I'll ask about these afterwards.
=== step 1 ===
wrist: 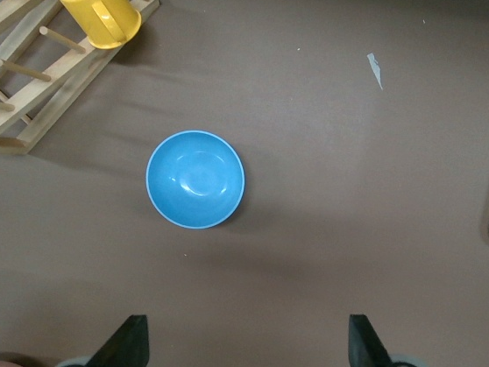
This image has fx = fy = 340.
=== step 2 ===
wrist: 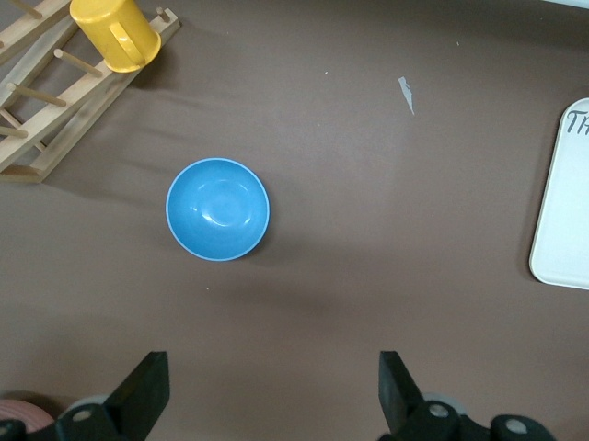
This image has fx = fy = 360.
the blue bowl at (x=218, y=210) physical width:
5.4 inches
